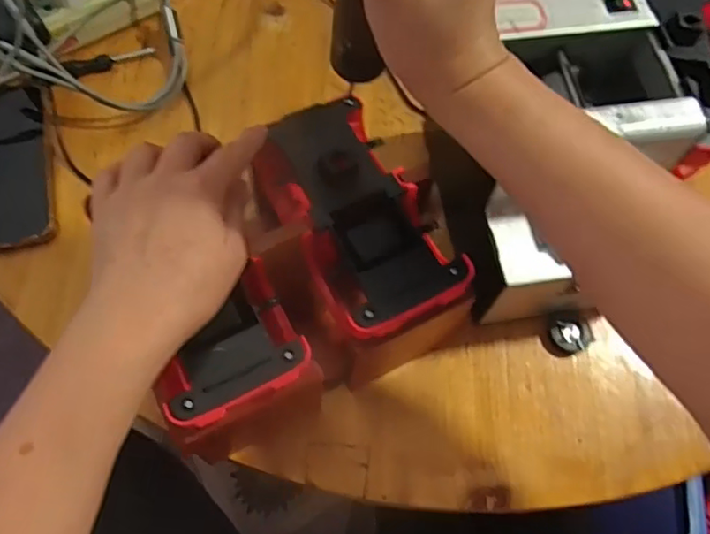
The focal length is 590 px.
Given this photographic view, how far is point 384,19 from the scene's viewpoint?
0.788 ft

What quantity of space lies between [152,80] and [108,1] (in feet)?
0.25

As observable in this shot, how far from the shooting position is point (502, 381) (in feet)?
1.40

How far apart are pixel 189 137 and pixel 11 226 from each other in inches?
8.96

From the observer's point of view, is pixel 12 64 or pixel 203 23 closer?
pixel 12 64

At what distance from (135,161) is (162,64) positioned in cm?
23.9

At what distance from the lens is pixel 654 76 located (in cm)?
37.5

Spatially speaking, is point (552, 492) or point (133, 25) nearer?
point (552, 492)

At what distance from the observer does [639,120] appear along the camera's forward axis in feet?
1.13

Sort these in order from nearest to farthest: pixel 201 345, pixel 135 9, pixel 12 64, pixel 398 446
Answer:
pixel 201 345 → pixel 398 446 → pixel 12 64 → pixel 135 9

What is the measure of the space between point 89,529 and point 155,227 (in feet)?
0.48

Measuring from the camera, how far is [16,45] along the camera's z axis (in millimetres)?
443

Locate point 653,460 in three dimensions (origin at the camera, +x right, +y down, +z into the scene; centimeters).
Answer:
(20.9, 13.5, 41.3)

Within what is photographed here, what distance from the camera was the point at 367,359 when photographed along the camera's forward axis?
42.3 cm

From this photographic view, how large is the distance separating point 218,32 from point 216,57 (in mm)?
29

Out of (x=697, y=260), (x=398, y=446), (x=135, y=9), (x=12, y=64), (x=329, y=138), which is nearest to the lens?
(x=697, y=260)

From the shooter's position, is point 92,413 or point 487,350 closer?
point 92,413

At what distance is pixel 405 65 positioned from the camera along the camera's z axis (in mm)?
255

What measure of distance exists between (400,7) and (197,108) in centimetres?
31.5

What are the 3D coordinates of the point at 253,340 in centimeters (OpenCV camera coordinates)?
(-5.3, 3.9, 31.3)

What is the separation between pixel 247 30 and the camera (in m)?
0.55

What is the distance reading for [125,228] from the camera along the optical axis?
0.964 ft

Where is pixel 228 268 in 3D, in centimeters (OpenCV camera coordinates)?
(-6.6, 0.1, 30.8)
